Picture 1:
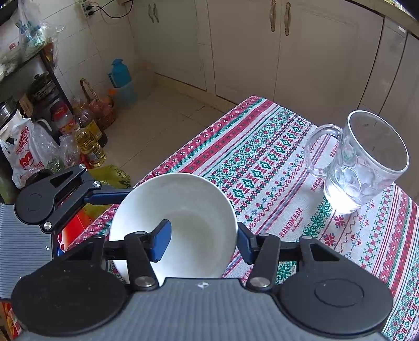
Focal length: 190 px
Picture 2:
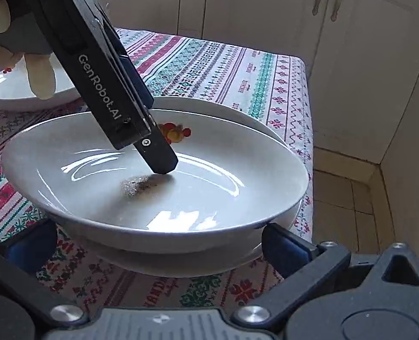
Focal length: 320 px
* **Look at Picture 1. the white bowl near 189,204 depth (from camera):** 16.9 cm
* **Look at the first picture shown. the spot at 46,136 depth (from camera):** 77.6 cm
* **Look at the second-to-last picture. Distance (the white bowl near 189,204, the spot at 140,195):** 4.4 cm
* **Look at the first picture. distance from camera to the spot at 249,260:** 10.1 cm
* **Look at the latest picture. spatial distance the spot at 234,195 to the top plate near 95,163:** 8.1 cm
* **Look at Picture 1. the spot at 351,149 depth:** 13.4 cm
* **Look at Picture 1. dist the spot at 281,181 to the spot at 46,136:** 111.3 cm
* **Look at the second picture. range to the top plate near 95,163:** 17.5 cm
